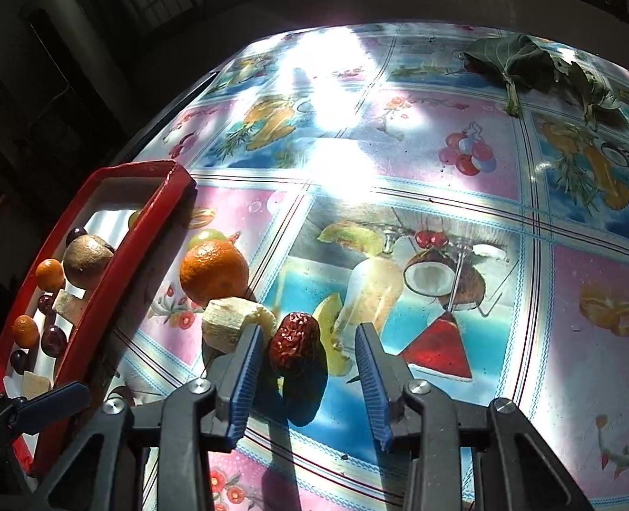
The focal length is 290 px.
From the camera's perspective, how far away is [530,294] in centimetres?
11.2

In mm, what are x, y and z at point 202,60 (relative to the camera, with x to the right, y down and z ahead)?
(-600, -1067, 1255)

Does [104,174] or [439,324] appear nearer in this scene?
[439,324]

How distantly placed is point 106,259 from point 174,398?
0.168 metres

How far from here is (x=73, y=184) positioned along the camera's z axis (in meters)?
1.176

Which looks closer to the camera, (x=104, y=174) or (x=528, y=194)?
(x=528, y=194)

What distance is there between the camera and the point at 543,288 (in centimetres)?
11.1

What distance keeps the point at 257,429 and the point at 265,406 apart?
0.50 inches

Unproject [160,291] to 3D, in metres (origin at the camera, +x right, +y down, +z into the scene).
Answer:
(-0.106, 0.025, 0.181)

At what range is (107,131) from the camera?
1304 millimetres

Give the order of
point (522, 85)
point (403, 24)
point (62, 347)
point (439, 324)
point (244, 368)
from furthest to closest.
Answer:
point (403, 24)
point (522, 85)
point (62, 347)
point (439, 324)
point (244, 368)

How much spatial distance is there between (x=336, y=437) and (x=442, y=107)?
0.802ft

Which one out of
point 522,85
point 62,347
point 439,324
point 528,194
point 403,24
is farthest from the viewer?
point 403,24

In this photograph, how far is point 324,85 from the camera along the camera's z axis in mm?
278

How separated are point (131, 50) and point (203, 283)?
2.072m

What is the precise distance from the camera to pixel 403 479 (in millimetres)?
88

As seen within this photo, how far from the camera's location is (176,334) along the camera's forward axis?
0.158 metres

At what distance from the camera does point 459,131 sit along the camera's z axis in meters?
0.184

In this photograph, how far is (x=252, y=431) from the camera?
0.381ft

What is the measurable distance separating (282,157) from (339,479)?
8.42 inches

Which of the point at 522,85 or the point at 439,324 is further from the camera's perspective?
the point at 522,85

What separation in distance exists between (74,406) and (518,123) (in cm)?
36.3

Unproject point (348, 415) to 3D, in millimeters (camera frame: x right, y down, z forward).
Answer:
(15, 68, 111)
